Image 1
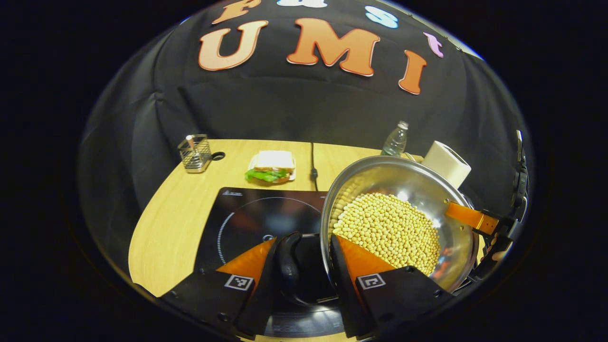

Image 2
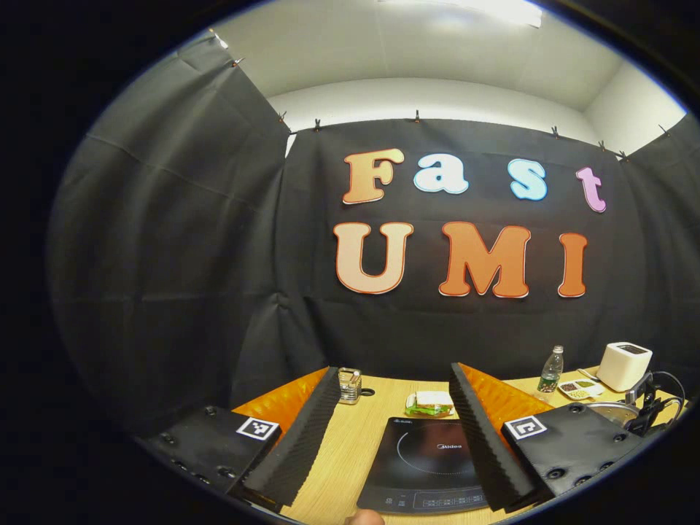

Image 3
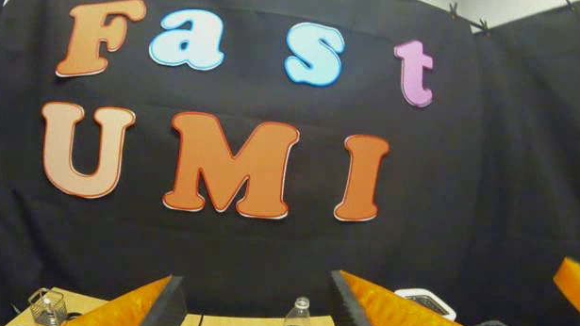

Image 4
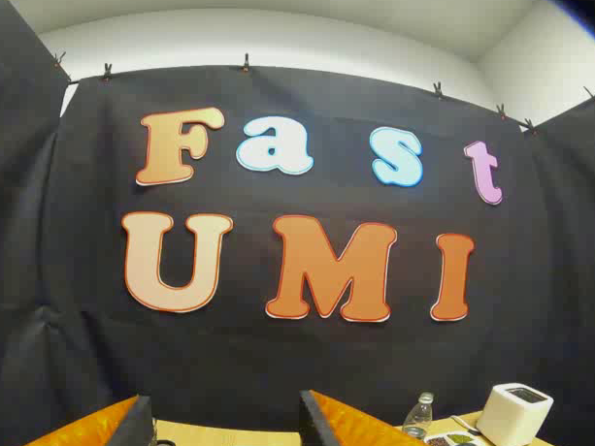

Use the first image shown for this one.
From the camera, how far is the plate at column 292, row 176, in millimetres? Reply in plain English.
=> 393 mm from the camera.
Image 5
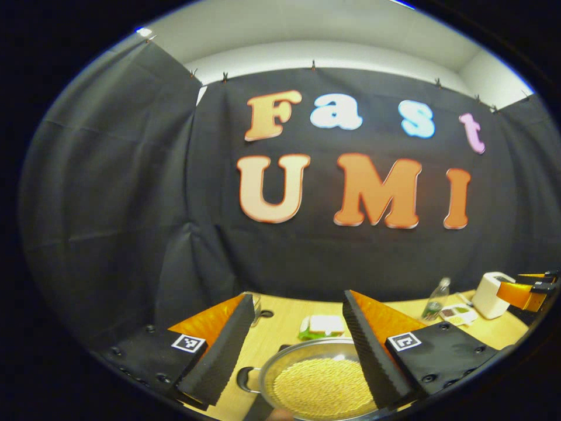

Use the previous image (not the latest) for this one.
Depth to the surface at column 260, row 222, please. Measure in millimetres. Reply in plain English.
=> Roughly 851 mm from the viewpoint.
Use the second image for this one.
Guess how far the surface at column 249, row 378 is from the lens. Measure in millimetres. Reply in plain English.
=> The depth is 716 mm.
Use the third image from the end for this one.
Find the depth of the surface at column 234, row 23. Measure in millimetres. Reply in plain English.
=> Estimated at 839 mm.
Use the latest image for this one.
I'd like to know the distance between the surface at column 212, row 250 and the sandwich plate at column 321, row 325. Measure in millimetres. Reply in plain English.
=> Just about 627 mm.
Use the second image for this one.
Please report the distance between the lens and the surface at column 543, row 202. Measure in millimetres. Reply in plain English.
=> Around 698 mm.
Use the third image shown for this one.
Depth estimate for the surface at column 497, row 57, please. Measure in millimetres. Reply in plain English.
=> I'd say 979 mm.
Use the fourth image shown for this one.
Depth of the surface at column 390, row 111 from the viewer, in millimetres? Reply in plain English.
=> Close to 1039 mm.
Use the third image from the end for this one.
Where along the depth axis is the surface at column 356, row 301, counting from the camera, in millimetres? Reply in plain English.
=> The depth is 112 mm.
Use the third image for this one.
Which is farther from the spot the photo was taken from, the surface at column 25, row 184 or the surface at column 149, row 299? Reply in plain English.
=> the surface at column 25, row 184
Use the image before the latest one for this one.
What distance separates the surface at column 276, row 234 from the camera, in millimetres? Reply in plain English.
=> Approximately 849 mm.
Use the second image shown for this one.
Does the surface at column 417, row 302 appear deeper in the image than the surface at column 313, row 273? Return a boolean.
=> False
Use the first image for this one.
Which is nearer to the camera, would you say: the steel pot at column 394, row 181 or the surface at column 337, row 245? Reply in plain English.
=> The surface at column 337, row 245 is in front.
